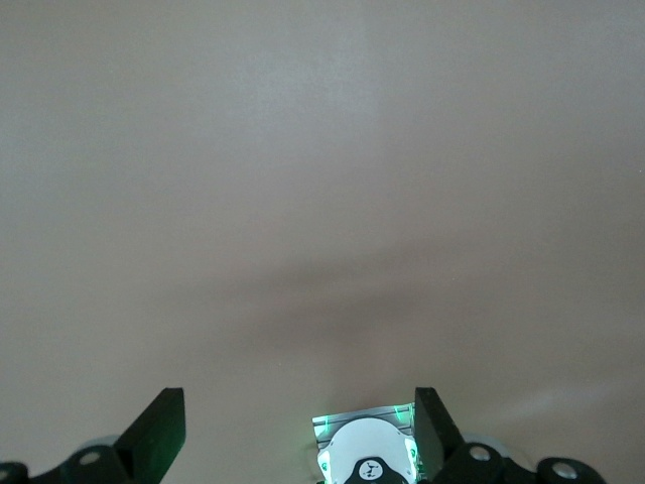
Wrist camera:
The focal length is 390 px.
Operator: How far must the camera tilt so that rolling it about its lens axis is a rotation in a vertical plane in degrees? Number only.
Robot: 78
